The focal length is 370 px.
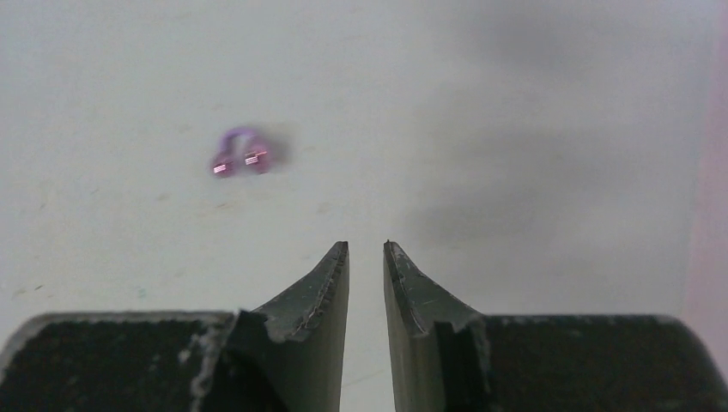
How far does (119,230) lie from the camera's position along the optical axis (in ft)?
0.572

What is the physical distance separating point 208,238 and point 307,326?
0.144 m

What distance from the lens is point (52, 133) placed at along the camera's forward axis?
0.159 metres

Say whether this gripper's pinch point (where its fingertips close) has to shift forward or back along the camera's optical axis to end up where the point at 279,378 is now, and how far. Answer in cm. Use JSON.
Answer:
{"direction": "back", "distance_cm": 10.3}

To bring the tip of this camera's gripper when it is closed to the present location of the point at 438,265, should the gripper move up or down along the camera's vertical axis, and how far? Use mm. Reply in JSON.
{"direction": "down", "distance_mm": 24}

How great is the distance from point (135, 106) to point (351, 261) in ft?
0.464

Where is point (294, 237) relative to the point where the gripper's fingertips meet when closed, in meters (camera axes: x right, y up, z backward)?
(-0.042, 0.000, -0.064)

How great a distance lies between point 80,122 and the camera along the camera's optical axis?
0.533 ft

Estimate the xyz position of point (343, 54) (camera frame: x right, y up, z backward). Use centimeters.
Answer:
(-1.3, 8.9, -21.4)

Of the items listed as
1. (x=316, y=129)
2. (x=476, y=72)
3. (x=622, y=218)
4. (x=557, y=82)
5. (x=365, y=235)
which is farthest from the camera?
(x=622, y=218)

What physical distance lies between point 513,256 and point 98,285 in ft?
0.907

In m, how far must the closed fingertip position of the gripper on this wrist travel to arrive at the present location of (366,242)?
0.086

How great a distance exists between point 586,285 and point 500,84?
21.5 centimetres

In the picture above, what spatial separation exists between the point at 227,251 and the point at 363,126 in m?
0.106

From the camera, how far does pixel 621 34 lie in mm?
329

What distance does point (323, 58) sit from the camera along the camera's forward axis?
0.208 metres

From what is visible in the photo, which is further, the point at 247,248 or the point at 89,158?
the point at 247,248

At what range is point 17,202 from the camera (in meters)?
0.156

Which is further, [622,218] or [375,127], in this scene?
[622,218]

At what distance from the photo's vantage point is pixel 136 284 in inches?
7.10

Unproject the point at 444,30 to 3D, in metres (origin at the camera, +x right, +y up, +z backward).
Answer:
(0.051, 0.117, -0.242)

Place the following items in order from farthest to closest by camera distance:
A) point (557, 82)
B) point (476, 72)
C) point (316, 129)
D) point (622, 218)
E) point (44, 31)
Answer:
point (622, 218), point (557, 82), point (476, 72), point (316, 129), point (44, 31)

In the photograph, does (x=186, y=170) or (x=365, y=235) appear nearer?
(x=186, y=170)

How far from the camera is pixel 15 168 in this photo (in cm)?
15.5

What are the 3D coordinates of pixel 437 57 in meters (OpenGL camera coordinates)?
(0.046, 0.099, -0.243)

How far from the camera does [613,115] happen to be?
33.7cm

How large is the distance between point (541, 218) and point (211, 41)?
273mm
